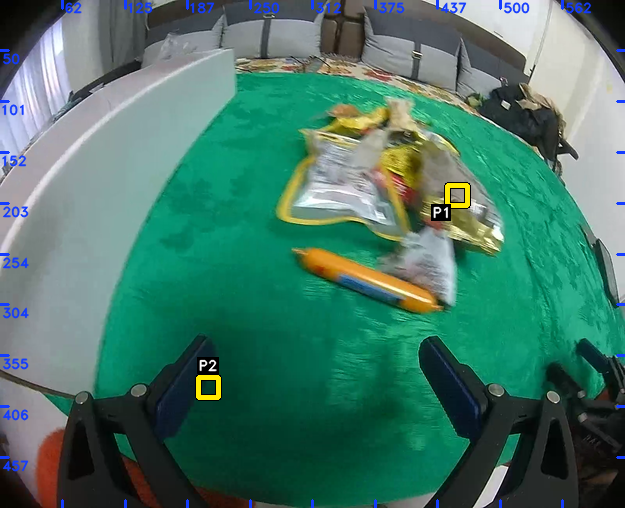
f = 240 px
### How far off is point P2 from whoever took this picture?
11.6 cm or so.

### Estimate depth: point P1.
14.9 cm or so.

